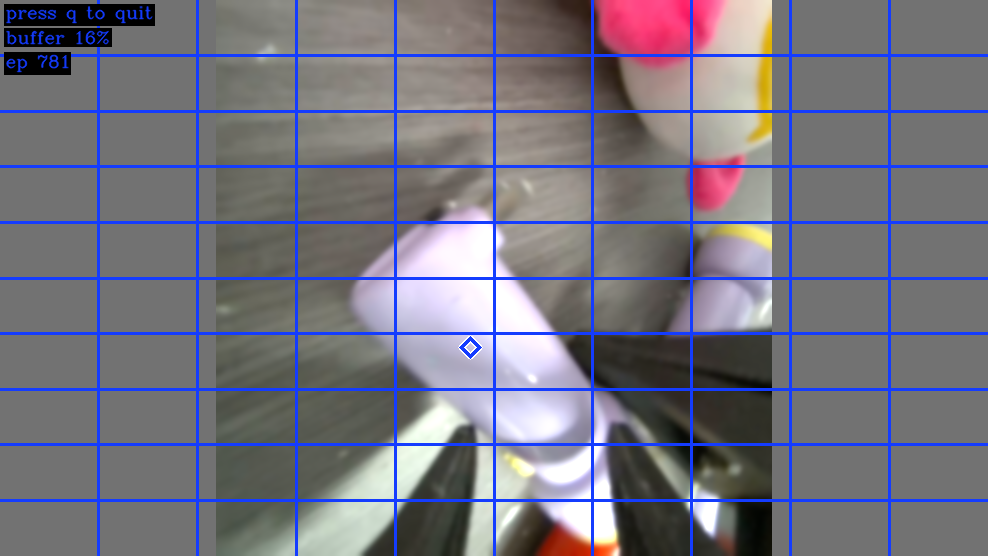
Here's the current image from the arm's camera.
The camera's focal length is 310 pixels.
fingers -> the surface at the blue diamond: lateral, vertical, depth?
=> left 1.6 cm / up 3.9 cm / back 0.4 cm
